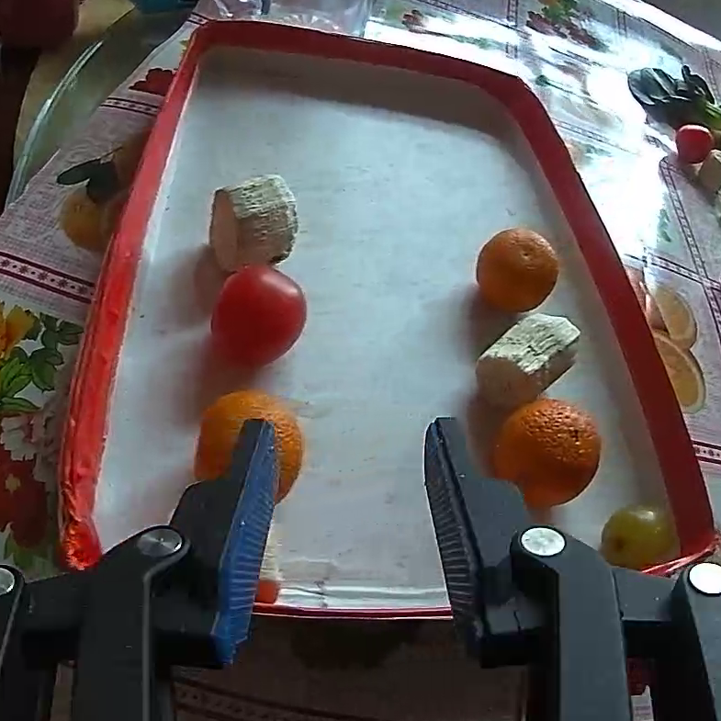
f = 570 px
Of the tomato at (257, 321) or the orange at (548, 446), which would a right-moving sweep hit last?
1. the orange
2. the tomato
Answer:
1.
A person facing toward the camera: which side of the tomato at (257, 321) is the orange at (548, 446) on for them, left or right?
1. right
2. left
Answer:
2.
